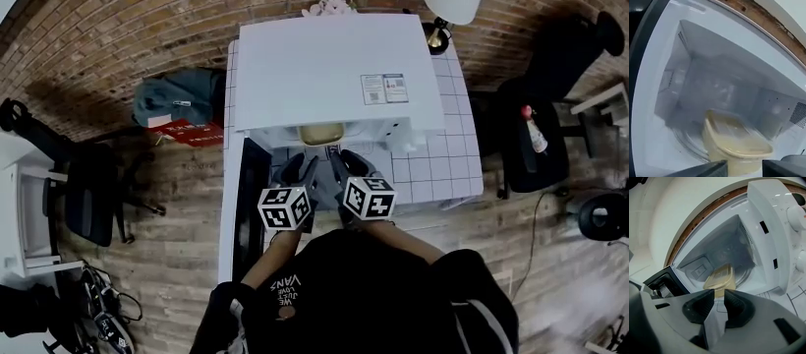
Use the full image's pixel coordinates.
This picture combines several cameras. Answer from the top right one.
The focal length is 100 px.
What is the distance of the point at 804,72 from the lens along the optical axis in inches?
5.06

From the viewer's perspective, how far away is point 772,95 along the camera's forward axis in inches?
12.46

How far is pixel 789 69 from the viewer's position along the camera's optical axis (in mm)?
123

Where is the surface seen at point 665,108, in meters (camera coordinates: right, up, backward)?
(-0.127, -0.044, -0.248)

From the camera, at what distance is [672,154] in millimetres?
142

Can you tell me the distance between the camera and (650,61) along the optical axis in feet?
0.309

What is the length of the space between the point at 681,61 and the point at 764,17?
598 millimetres

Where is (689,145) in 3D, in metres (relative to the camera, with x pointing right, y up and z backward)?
(-0.056, -0.100, -0.174)

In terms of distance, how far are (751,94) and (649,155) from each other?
1.251 feet

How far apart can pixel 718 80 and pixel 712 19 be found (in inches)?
11.41

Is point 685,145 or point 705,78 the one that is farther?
point 705,78

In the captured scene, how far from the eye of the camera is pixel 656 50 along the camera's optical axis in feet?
0.313

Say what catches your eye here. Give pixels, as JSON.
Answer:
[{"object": "container", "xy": [734, 140]}]

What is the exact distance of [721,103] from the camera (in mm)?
398

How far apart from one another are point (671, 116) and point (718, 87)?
194mm

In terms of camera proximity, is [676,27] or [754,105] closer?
[676,27]

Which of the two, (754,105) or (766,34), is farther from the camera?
(754,105)

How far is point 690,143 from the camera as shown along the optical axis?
0.181 meters
